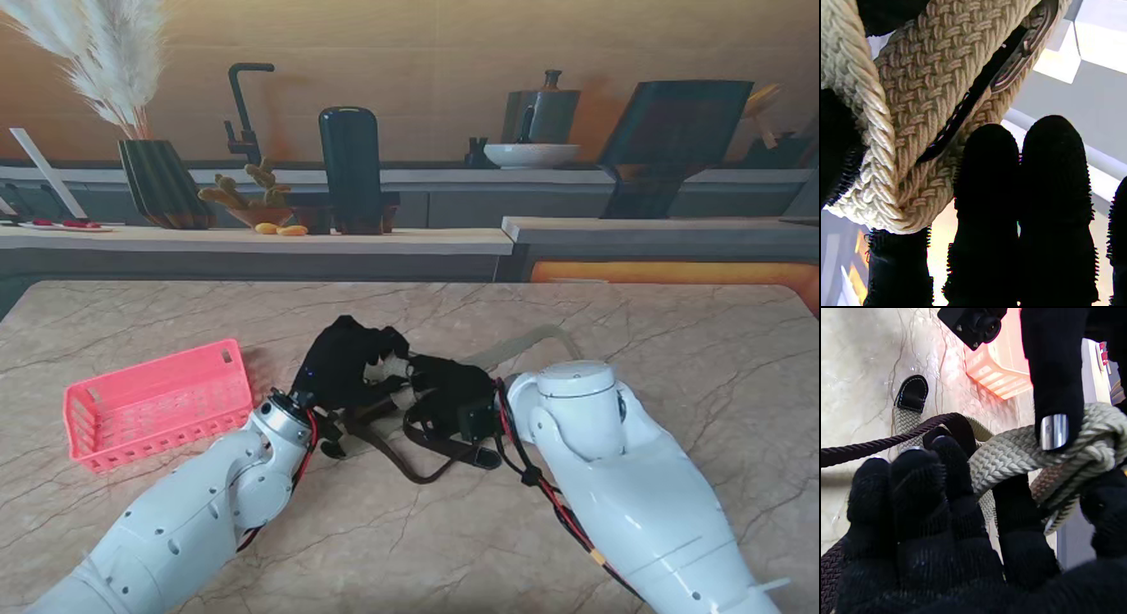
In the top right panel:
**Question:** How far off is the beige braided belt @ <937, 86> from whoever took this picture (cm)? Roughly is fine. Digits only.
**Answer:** 11

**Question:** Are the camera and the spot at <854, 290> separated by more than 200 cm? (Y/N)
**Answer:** N.

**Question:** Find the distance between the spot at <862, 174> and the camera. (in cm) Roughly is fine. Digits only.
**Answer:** 10

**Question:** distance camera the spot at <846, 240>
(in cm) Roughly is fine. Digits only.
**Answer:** 94

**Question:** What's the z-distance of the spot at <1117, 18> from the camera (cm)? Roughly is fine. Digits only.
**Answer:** 41

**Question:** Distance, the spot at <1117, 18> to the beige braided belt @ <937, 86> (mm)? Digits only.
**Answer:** 367

